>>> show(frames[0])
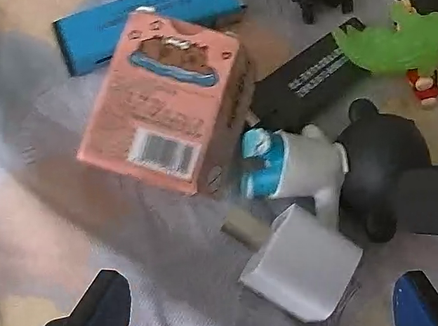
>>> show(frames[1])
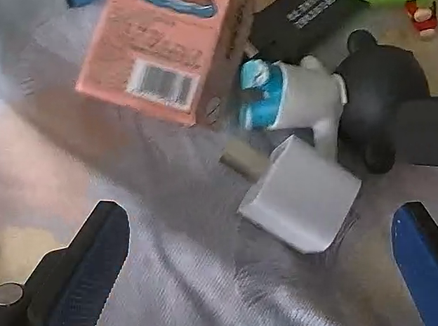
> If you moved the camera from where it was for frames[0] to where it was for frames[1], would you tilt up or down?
down
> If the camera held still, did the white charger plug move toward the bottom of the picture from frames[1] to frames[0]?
yes
